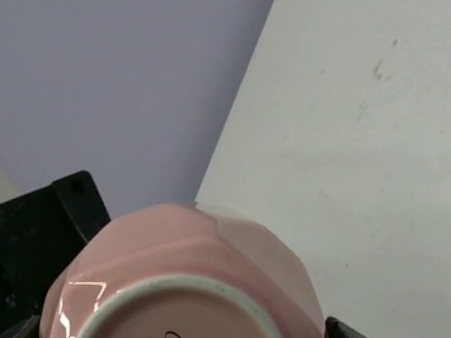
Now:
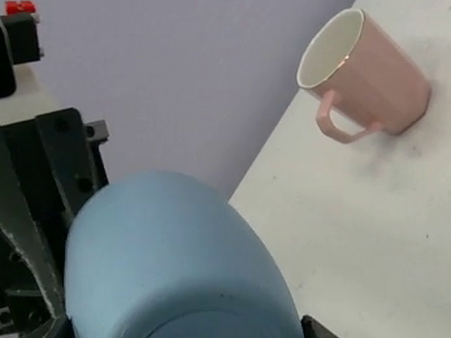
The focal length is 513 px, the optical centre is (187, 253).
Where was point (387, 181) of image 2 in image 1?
[304, 225]
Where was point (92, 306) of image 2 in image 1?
moved
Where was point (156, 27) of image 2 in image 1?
[72, 126]
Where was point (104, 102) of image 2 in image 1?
hidden
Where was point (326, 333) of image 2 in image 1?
on the gripper
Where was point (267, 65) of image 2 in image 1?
[178, 143]
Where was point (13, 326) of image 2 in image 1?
out of view
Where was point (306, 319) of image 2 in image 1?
on the gripper
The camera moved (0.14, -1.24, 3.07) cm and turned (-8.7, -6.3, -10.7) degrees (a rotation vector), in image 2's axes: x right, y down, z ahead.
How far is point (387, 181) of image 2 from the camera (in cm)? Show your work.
In image 1: (304, 225)
Lens distortion: small
With the camera's turn undone = (304, 225) rotated by (8.7, 6.3, 10.7) degrees = (378, 173)
Parallax in x = 378 - 387 = -9 px, too small to triangulate
Estimated depth ≈ 49.8 cm
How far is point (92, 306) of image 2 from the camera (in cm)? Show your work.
In image 1: it moved, so can't triangulate
Estimated depth ≈ 12.4 cm
